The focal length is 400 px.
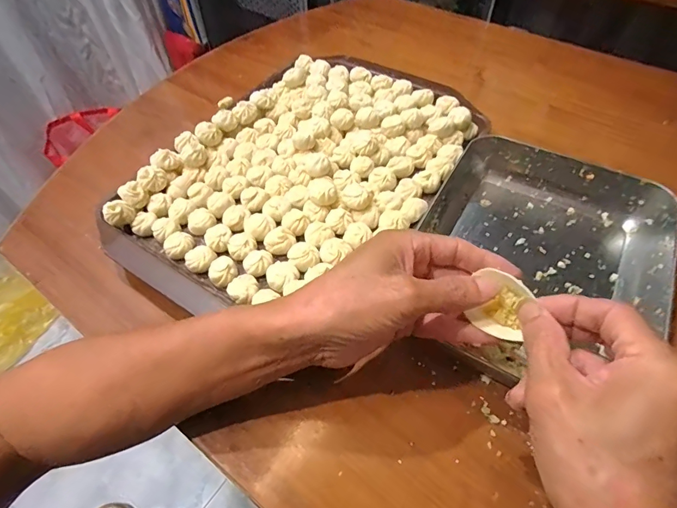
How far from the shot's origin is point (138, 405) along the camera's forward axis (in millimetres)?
258

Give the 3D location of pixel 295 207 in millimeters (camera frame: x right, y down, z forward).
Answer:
(-45, -47, 411)

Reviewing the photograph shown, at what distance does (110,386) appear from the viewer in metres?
0.257

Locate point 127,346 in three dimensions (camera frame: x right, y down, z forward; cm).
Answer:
(-14.5, 6.3, 26.8)

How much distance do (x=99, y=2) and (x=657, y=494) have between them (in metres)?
1.636

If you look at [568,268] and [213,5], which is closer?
[568,268]

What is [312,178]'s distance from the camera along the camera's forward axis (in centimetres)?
43.5

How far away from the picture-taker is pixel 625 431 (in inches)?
7.30

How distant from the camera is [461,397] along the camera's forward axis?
0.319 metres

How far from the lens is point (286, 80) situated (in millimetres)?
549

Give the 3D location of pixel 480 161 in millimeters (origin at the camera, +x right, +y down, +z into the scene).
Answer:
(159, -104, 459)

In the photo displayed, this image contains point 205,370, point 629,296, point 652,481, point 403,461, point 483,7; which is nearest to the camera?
point 652,481

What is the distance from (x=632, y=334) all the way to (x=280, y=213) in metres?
0.296

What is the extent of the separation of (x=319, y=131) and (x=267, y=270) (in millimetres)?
191

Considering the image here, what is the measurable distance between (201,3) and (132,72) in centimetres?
34.0

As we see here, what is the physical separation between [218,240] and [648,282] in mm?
383

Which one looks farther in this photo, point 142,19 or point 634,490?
point 142,19

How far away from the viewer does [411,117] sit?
0.478m

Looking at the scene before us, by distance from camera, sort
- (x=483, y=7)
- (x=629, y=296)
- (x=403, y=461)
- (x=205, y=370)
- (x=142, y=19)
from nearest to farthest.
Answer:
(x=205, y=370) < (x=403, y=461) < (x=629, y=296) < (x=483, y=7) < (x=142, y=19)

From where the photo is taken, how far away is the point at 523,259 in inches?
15.60

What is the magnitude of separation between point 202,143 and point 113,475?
97.1 cm

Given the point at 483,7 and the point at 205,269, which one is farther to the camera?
the point at 483,7

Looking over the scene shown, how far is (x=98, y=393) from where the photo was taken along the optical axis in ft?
0.841
